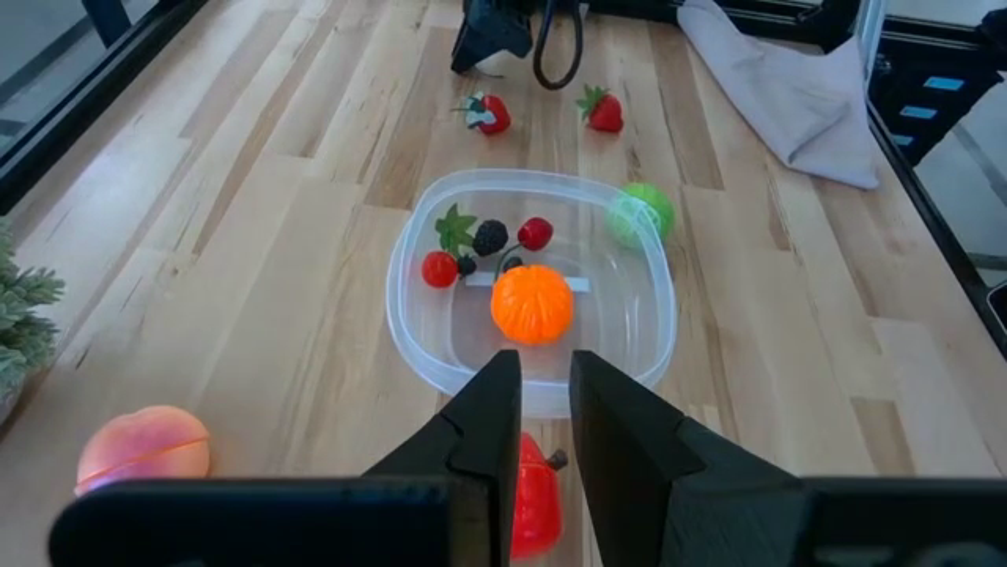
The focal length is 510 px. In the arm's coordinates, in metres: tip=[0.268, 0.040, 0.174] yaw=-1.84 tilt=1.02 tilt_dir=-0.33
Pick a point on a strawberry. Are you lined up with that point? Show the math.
Strawberry: pixel (490, 115)
Where the gripper would land if it went straight down: (493, 557)
Error right in the image ~ -0.011 m
Error up in the image ~ 0.338 m
Image right, in the arm's axes = (cos(yaw), sin(yaw)) = (cos(-1.84), sin(-1.84)) = (-0.266, -0.964)
Image up, in the arm's axes = (-sin(yaw), cos(yaw)) = (0.964, -0.266)
Move = error right * image right + error up * image up = -0.011 * (-0.266, -0.964) + 0.338 * (0.964, -0.266) = (0.329, -0.079) m
Goal = tip + move = (0.268, 0.040) + (0.329, -0.079) = (0.597, -0.039) m
Distance to move = sqrt(0.329**2 + (-0.079)**2) = 0.338 m
Lined up (within 0.02 m)? 0.338 >= 0.02, so no
